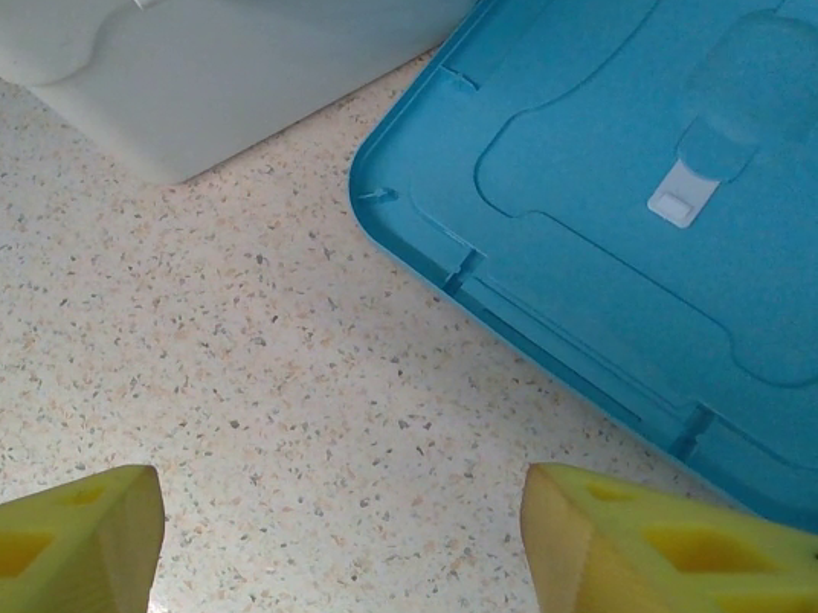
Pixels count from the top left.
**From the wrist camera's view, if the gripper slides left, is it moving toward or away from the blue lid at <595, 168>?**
Away from

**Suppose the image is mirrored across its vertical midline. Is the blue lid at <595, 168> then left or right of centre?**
Left

